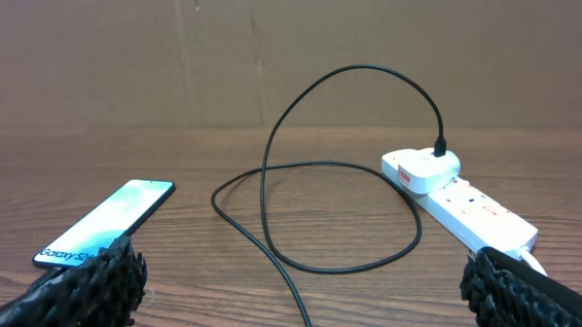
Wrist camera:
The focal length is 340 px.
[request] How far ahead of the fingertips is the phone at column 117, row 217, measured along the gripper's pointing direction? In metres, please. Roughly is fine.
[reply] The approach-axis offset between the TCP and the phone at column 117, row 217 is 0.26 m.
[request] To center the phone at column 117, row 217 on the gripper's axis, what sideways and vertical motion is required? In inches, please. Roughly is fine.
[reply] The sideways and vertical offset from the gripper's axis to the phone at column 117, row 217 is 9 in to the left and 7 in down.
